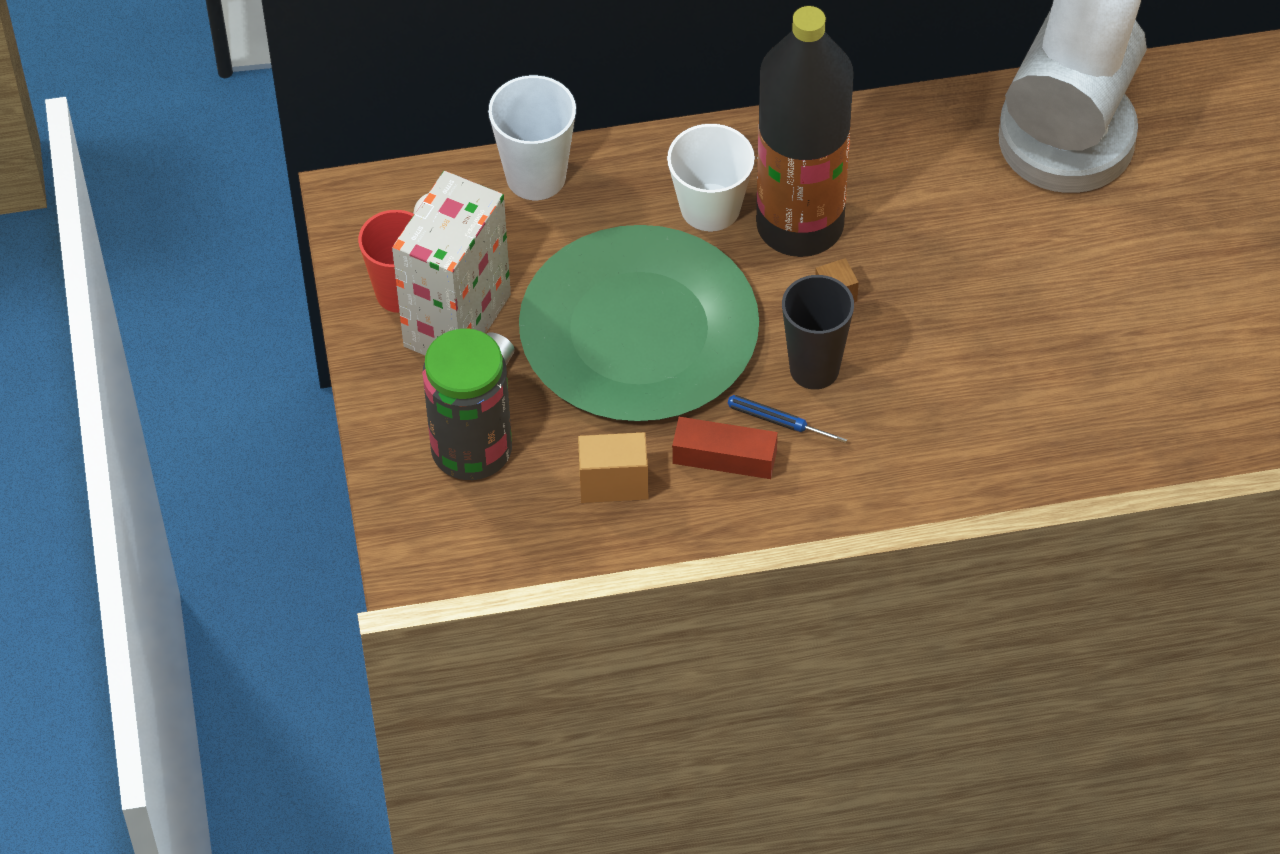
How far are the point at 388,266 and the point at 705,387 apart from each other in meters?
0.33

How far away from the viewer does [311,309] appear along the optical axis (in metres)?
4.25

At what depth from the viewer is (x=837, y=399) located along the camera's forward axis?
3434 mm

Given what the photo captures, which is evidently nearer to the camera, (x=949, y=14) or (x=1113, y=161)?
(x=1113, y=161)

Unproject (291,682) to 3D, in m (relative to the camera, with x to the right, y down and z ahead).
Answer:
(-0.407, 0.298, 4.161)

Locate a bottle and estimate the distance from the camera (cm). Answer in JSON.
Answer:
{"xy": [803, 139], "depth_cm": 337.4}

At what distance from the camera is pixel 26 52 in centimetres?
469.4

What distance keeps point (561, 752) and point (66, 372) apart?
152.0 centimetres

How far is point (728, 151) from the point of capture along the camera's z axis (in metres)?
3.54

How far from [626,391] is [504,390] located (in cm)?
17.3

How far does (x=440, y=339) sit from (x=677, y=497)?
27.7 centimetres

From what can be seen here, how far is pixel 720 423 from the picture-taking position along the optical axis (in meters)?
3.38

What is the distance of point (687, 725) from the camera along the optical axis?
3.08 metres

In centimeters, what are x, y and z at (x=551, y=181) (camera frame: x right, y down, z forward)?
(-8.8, -24.4, 354.8)

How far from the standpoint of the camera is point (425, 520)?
336.3 cm

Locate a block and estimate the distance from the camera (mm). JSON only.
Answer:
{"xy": [613, 467], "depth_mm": 3323}

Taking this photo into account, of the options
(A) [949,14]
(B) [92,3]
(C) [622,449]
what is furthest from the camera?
(B) [92,3]

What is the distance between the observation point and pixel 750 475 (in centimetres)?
338.6

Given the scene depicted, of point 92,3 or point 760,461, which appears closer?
point 760,461
